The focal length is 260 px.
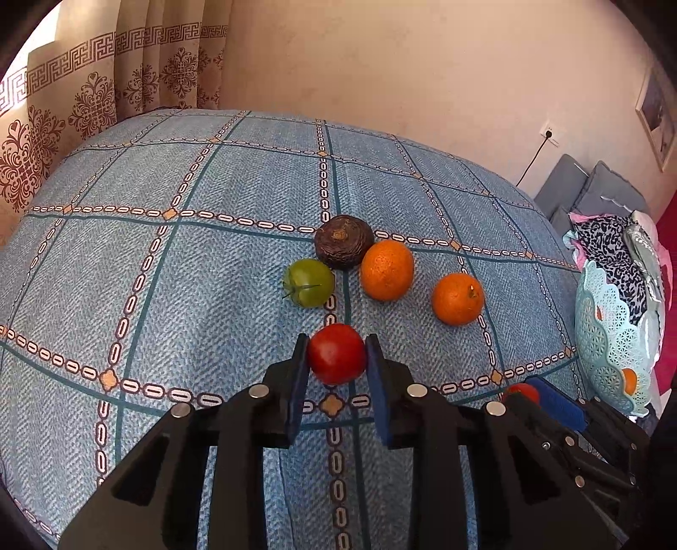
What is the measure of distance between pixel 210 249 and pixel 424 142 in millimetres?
1120

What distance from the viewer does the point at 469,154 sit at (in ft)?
3.357

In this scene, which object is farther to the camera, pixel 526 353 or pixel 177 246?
pixel 526 353

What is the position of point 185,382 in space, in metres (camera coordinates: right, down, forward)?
(-0.076, 0.054, 0.110)

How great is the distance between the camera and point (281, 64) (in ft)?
2.336

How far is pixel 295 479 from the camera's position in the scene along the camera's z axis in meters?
0.098

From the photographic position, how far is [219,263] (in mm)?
158

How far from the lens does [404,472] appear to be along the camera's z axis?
10.9 centimetres

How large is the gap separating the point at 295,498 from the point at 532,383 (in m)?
0.157

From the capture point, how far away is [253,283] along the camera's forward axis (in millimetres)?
159

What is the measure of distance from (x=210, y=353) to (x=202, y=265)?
0.061 meters

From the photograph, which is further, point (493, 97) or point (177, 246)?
point (493, 97)

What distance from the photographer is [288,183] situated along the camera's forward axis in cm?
22.7

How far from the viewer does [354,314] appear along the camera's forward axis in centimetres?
16.4

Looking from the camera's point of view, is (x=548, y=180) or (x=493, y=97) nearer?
(x=493, y=97)

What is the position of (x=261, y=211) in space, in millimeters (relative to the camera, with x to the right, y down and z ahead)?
(-59, -53, 198)

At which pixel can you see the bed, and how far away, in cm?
(169, 275), 14.1 cm

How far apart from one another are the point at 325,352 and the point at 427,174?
309mm
